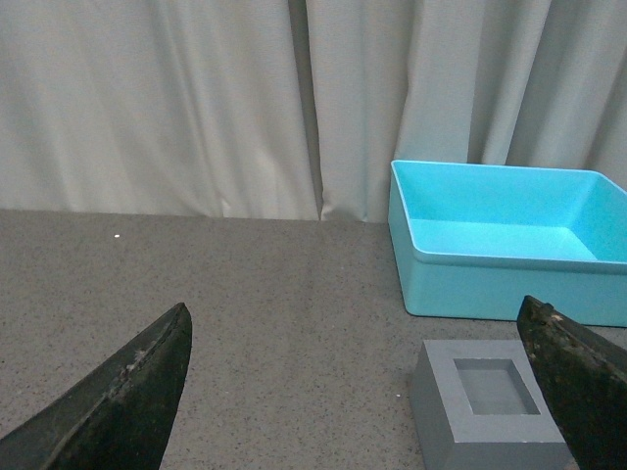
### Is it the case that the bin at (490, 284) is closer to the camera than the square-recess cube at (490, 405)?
no

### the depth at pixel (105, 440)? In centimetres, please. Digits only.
6.4

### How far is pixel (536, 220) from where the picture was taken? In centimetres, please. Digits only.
64.4

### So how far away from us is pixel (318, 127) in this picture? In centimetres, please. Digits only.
54.0

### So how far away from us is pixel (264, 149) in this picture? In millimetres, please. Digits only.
589

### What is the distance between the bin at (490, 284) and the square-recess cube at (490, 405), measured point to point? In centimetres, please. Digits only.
15.5

